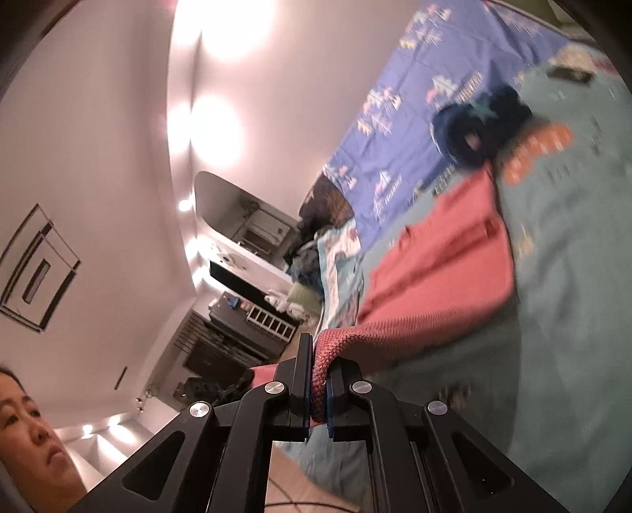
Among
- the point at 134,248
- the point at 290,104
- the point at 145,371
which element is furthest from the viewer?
the point at 145,371

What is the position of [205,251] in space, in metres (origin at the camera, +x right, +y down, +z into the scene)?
(-1.840, -0.447, 3.720)

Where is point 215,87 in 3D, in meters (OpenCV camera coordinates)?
(-0.814, -1.531, 1.378)

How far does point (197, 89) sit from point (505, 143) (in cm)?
223.2

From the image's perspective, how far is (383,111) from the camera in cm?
104.9

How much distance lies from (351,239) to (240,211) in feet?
10.88

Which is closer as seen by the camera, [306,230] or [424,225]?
[424,225]

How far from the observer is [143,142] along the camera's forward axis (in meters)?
1.72

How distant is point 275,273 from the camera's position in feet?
11.45

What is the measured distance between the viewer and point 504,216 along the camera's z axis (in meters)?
0.25

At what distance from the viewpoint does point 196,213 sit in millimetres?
3023

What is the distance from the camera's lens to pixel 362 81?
3.487 ft

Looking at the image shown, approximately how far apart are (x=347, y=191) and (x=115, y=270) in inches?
120.80

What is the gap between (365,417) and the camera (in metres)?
0.07

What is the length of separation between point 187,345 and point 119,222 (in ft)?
11.98

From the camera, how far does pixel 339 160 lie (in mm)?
1446

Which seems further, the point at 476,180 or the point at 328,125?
the point at 328,125
